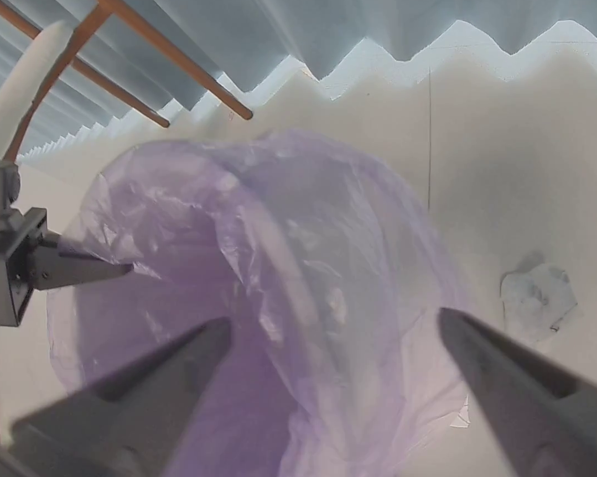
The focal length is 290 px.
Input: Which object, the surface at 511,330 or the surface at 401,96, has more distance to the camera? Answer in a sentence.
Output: In terms of distance to the camera, between the surface at 511,330 and the surface at 401,96 the larger belongs to the surface at 401,96.
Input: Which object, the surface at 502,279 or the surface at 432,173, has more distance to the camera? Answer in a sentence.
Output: In terms of distance to the camera, between the surface at 502,279 and the surface at 432,173 the larger belongs to the surface at 432,173.
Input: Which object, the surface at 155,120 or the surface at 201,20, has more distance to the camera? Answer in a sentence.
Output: In terms of distance to the camera, between the surface at 155,120 and the surface at 201,20 the larger belongs to the surface at 155,120.
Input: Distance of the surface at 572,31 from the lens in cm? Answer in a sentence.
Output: The surface at 572,31 appears at a camera distance of 28.0 centimeters.
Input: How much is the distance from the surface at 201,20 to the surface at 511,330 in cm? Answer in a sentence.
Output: The direct distance between the surface at 201,20 and the surface at 511,330 works out to 70.3 centimeters.
